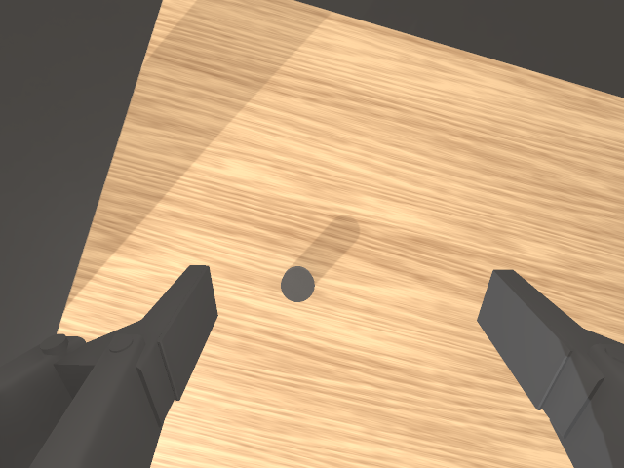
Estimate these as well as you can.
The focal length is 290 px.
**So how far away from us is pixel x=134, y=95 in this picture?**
0.231m

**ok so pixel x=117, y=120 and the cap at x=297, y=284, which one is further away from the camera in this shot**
pixel x=117, y=120

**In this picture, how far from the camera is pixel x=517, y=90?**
0.249m

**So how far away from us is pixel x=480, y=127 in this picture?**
0.246m

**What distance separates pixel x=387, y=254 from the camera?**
0.235m

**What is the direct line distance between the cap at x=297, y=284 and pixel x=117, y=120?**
0.921m

